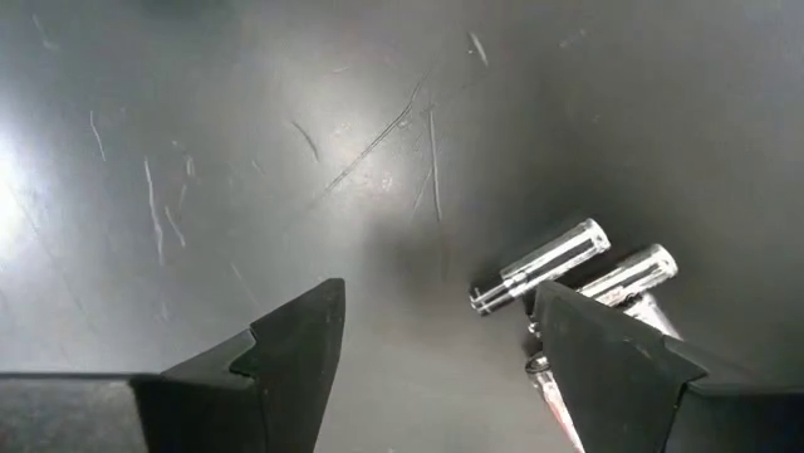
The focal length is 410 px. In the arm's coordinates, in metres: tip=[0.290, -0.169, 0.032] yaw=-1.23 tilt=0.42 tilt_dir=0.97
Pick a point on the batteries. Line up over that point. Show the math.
Batteries: pixel (555, 258)
Going straight down, the gripper lands at: (458, 285)
Offset right in the picture ≈ 0.031 m
Offset up in the picture ≈ 0.010 m
Picture right, in the arm's axes = (cos(yaw), sin(yaw)) = (cos(-1.23), sin(-1.23)) = (0.334, -0.942)
Picture up, in the arm's axes = (-sin(yaw), cos(yaw)) = (0.942, 0.334)
Move = offset right × picture right + offset up × picture up = 0.031 × (0.334, -0.942) + 0.010 × (0.942, 0.334) = (0.020, -0.026) m
New position = tip + move = (0.290, -0.169) + (0.020, -0.026) = (0.310, -0.195) m
Length of the move = √(0.020² + (-0.026)²) = 0.033 m
Lined up to begin with (within 0.02 m)? 0.033 ≥ 0.02, so no
